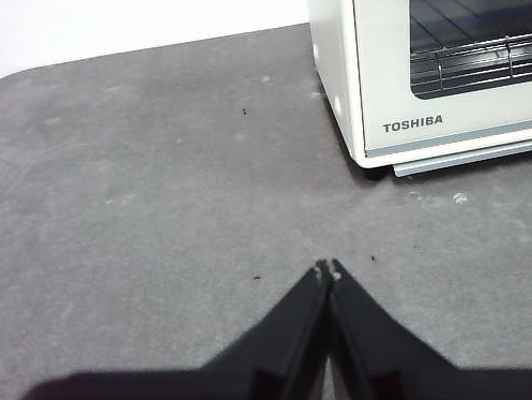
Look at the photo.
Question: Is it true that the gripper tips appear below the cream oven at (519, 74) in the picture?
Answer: Yes.

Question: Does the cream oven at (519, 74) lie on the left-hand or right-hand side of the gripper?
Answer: Right.

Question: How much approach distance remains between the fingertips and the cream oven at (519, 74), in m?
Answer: Approximately 0.219 m.

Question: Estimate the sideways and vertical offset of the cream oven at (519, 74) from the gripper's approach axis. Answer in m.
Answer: Right: 0.126 m; up: 0.022 m.

